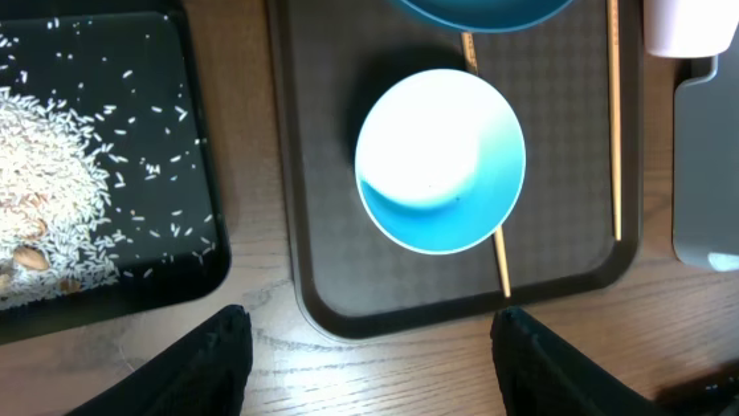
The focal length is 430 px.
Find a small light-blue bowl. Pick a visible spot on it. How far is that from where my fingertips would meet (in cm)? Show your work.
Where the fingertips would meet: at (367, 330), depth ≈ 9.5 cm
Small light-blue bowl: at (441, 156), depth ≈ 32.6 cm
Forward = object depth - fingertip depth = 32.6 - 9.5 = 23.1 cm
Right of the fingertips ≈ 5.4 cm
Down from the fingertips ≈ -5.0 cm
Distance = √(forward² + right² + down²) = √(23.1² + 5.4² + (-5.0)²) = 24.2 cm
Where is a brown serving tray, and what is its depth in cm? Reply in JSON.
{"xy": [329, 297], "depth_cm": 31.5}
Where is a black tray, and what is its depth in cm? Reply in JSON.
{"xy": [203, 225], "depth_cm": 28.7}
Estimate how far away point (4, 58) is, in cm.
24.9
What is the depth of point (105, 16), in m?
0.261
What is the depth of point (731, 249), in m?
0.356
